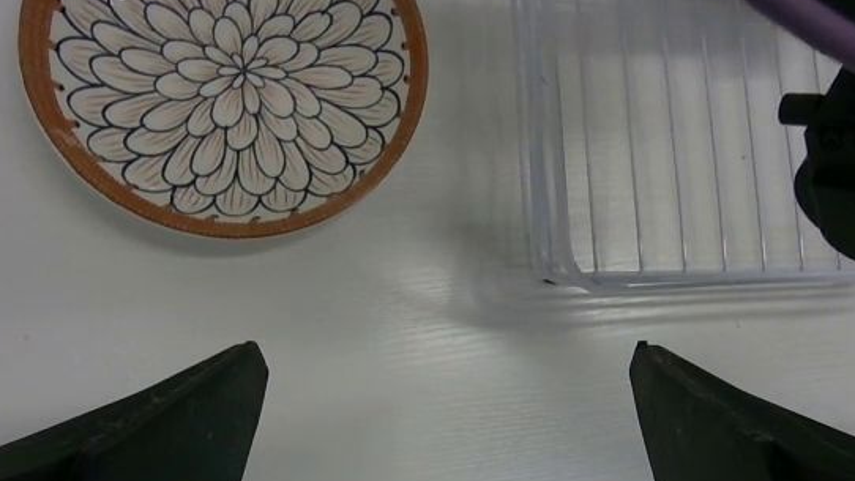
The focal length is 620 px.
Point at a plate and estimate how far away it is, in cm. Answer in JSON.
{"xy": [223, 55], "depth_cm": 34.4}
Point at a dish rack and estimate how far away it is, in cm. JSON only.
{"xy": [661, 160], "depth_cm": 41.4}
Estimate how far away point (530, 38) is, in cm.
40.2
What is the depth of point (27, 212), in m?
0.314
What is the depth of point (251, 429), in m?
0.141
